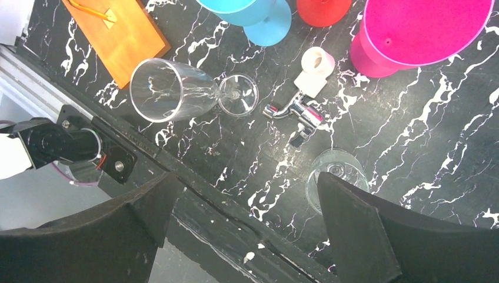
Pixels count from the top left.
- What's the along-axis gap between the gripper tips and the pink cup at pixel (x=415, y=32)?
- 14.8cm
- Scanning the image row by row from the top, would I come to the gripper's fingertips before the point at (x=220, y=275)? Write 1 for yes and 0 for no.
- 1
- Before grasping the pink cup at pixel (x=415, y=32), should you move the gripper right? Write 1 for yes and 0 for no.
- 1
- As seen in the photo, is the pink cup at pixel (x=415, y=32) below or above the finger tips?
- above
